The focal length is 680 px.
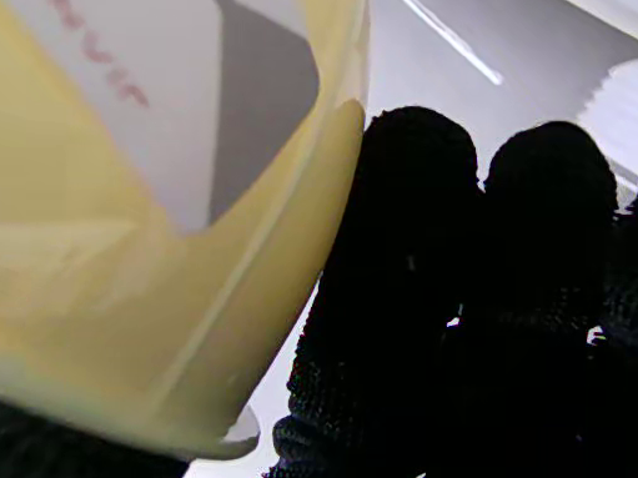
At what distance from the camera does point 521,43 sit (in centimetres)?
37.9

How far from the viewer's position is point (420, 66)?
0.392 m

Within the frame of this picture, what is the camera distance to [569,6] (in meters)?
0.376

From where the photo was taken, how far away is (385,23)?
0.406 metres

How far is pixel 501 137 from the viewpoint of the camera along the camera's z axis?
14.40 inches

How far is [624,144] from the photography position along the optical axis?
341 mm

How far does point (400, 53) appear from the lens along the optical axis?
0.397 metres
